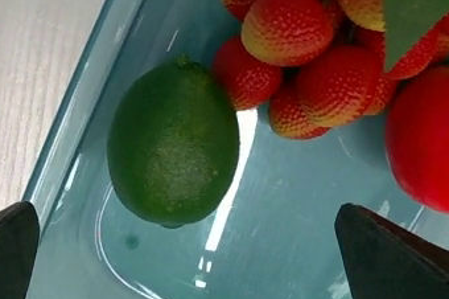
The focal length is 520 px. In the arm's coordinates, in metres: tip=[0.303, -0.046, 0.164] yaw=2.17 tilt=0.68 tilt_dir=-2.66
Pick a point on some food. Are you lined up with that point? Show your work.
Food: at (173, 139)
Where the gripper would land if lowered vertically: (174, 155)
Offset right in the image ≈ 0.000 m
Offset up in the image ≈ 0.007 m
Image right, in the arm's axes = (cos(yaw), sin(yaw)) = (cos(2.17), sin(2.17)) = (-0.564, 0.826)
Image up, in the arm's axes = (-sin(yaw), cos(yaw)) = (-0.826, -0.564)
Move = offset right * image right + offset up * image up = 0.000 * (-0.564, 0.826) + 0.007 * (-0.826, -0.564) = (-0.006, -0.004) m
New position = tip + move = (0.303, -0.046) + (-0.006, -0.004) = (0.297, -0.050) m
Distance to move = sqrt((-0.006)^2 + (-0.004)^2) = 0.007 m
Lined up (within 0.02 m)? 0.007 < 0.02, so yes
